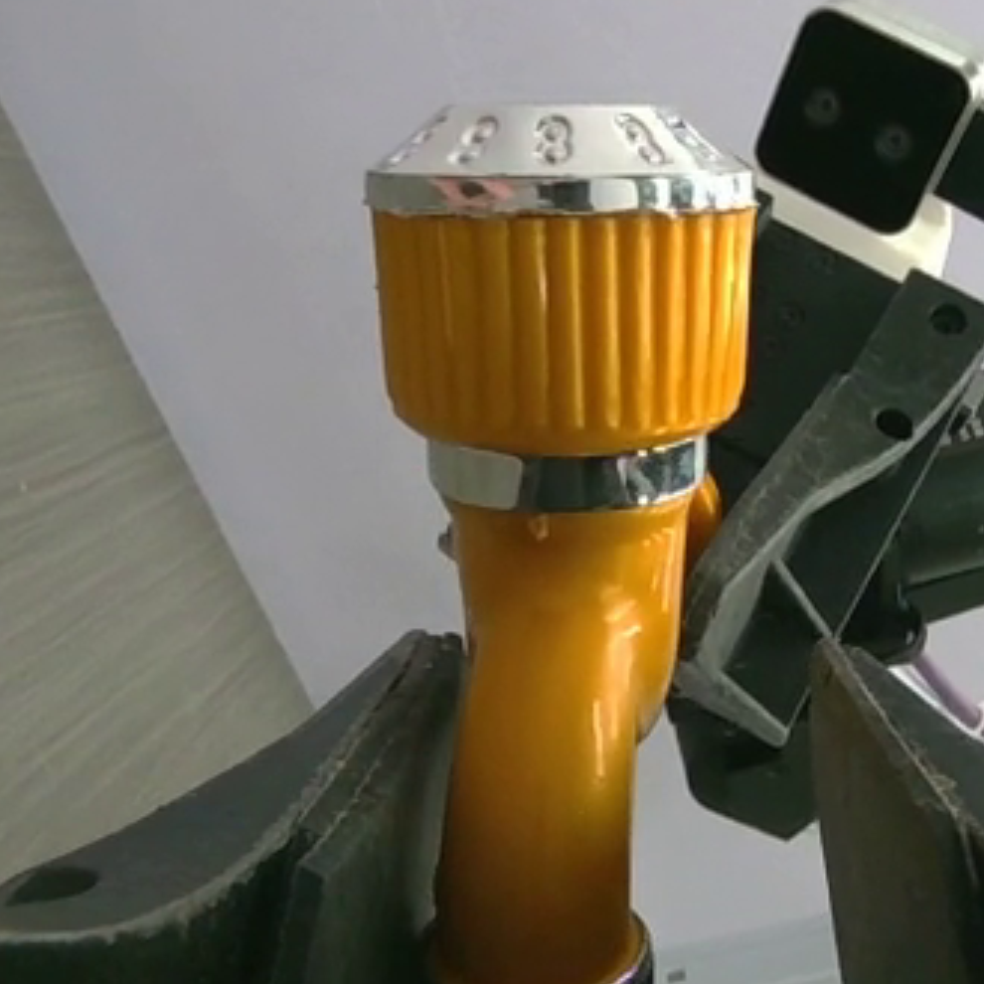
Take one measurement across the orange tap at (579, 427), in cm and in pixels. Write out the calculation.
True size ≈ 8.7 cm
Endpoints: (553, 108), (625, 972)
Apparent size = sqrt((625 - 553)^2 + (972 - 108)^2) = 867 px
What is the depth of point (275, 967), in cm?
7.5
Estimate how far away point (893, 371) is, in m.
0.230
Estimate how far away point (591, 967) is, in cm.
11.8
